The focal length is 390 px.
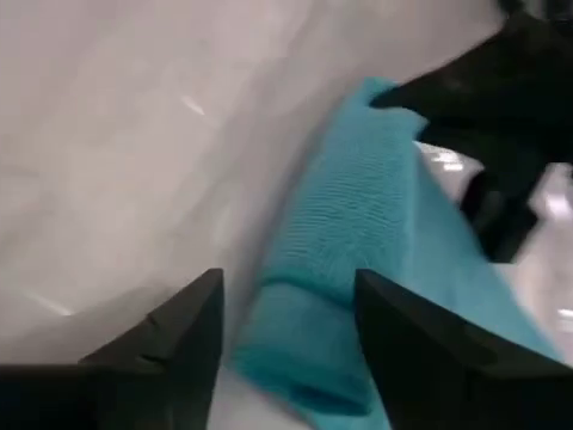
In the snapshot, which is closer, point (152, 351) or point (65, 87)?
point (152, 351)

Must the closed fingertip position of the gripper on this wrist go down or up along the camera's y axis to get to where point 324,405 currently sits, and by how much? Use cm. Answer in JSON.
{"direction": "down", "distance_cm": 4.3}

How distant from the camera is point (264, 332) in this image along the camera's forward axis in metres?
0.125

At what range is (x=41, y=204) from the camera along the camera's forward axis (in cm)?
10.2

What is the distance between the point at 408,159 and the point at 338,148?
0.031m

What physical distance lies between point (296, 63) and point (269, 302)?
0.414 ft

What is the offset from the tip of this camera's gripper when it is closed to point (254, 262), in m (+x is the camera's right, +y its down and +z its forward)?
(-0.012, -0.001, 0.041)

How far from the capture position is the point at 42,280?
9.8 cm

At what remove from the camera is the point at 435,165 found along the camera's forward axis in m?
0.266

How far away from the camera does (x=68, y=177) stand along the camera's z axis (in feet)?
0.357

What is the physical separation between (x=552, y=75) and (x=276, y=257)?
0.143 m

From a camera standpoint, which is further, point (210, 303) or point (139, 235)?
point (139, 235)

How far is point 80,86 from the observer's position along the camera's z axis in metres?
0.118

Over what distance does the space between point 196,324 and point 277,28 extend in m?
0.168

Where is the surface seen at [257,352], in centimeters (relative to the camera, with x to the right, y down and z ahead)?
(-1.0, 4.4, 12.3)

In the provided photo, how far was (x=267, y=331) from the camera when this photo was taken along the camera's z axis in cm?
12.5

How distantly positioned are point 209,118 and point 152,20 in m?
0.042

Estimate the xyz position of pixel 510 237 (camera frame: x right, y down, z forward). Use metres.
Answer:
(0.124, 0.012, 0.228)

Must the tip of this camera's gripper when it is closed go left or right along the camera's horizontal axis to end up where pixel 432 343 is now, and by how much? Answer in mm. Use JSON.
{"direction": "right", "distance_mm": 25}

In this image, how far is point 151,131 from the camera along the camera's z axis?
0.431 feet

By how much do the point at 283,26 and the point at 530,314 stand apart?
30.4cm

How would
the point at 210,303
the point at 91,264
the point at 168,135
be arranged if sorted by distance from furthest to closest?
the point at 168,135 → the point at 91,264 → the point at 210,303

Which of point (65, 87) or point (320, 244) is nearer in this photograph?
point (65, 87)

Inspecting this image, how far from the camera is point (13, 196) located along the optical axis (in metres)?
0.098

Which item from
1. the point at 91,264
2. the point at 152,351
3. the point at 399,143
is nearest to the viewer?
the point at 152,351

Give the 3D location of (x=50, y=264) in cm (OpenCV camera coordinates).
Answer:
(-6.5, 1.4, 10.0)

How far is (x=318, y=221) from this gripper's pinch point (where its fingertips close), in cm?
4.7
